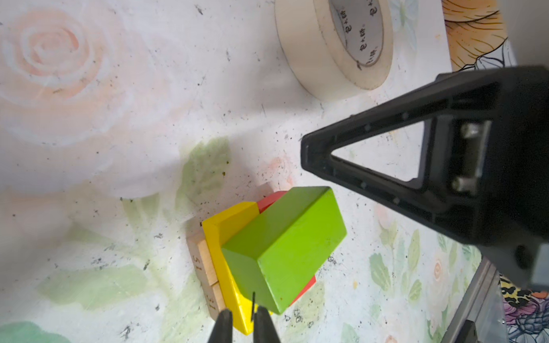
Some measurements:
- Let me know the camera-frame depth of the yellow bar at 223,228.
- The camera is 13.6 centimetres from the yellow bar at 223,228.
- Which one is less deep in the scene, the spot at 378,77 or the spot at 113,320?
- The spot at 113,320 sits closer.
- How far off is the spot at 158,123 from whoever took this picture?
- Approximately 14.4 centimetres.
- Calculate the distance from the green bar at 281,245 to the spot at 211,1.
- 15.2 centimetres or so.
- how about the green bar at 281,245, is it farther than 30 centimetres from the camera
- No.
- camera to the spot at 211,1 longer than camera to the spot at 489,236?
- Yes.
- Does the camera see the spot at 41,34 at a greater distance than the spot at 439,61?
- No.
